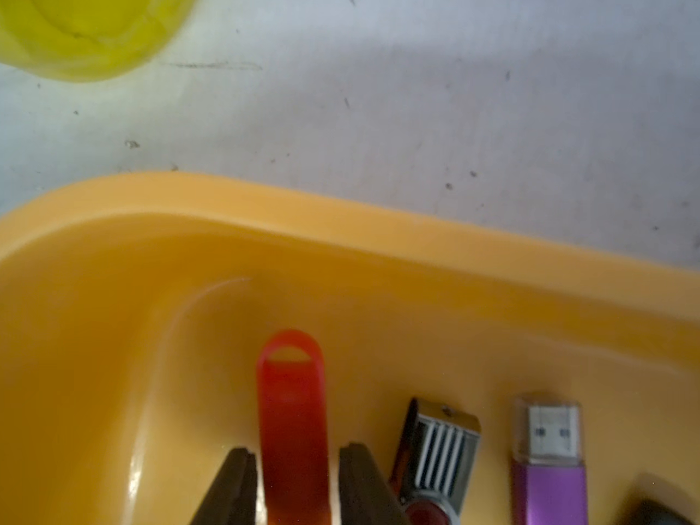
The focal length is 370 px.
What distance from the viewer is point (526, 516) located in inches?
4.24

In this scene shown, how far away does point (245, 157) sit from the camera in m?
0.112

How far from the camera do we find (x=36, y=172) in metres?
0.109

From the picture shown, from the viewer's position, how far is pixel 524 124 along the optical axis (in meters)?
0.115

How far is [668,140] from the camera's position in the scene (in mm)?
117

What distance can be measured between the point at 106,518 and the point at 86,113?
0.123 metres

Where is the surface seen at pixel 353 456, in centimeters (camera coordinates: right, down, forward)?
(0.0, 4.3, 8.9)

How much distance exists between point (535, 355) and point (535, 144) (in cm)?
5.7

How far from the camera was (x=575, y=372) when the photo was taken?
11.4cm

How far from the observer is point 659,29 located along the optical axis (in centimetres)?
11.6

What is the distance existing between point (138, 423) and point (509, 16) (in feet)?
0.532

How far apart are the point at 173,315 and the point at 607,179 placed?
13.4cm

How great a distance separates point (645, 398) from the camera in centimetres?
11.5

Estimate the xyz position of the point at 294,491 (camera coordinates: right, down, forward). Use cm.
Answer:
(-1.4, 5.2, 8.8)

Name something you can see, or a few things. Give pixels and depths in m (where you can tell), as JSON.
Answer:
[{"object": "red usb flash drive", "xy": [290, 390], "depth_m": 0.088}, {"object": "box", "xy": [288, 198]}]
